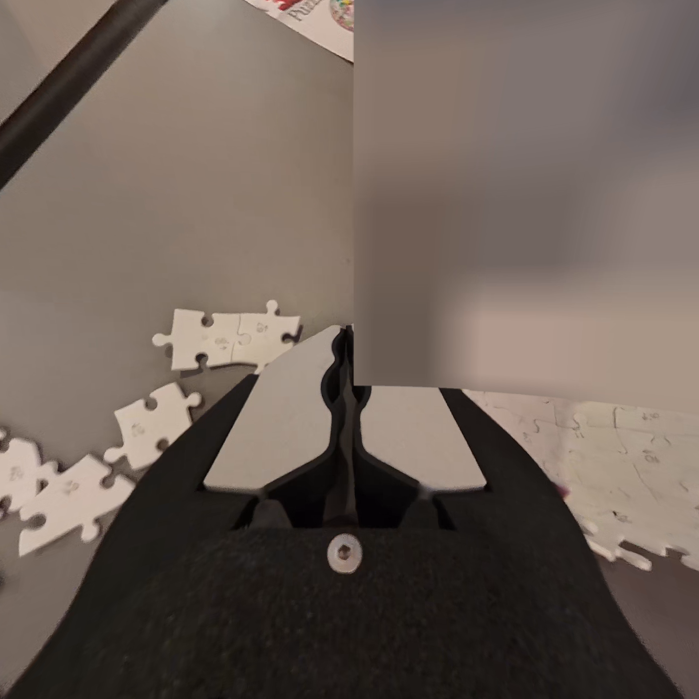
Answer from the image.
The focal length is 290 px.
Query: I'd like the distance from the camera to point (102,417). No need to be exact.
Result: 13cm
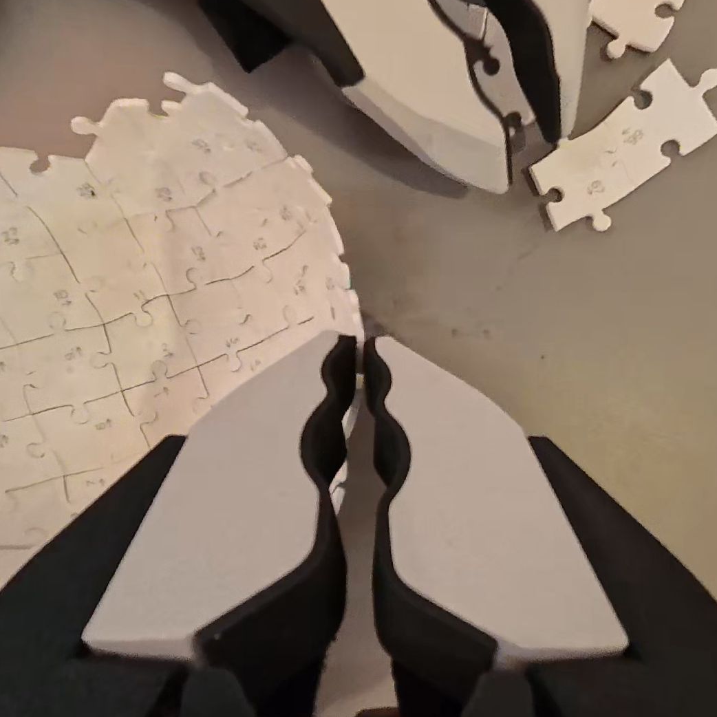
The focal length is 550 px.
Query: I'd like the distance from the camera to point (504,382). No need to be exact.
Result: 20cm
